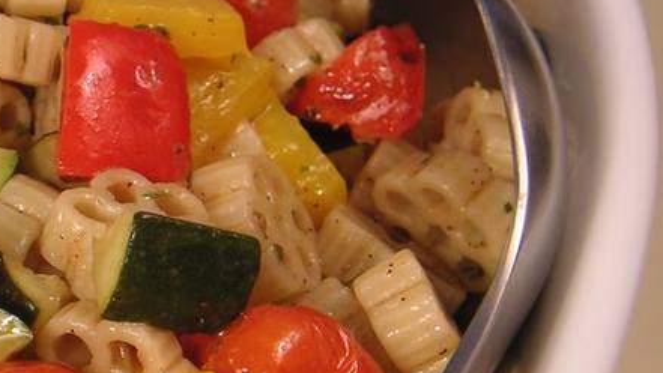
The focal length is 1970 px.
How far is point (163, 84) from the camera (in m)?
0.27
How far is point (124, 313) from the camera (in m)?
0.24
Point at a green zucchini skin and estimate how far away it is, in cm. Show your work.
Pixel: (175, 272)
Endpoints: (95, 268), (256, 277)
Size in the image = √((256 - 95)² + (277 - 268)²) = 161 px
Physical size ≈ 2.0 cm
Distance from the camera = focal length · physical size / size in the image = 1970 · 2.0 / 161 = 24.5 cm
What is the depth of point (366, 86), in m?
0.29
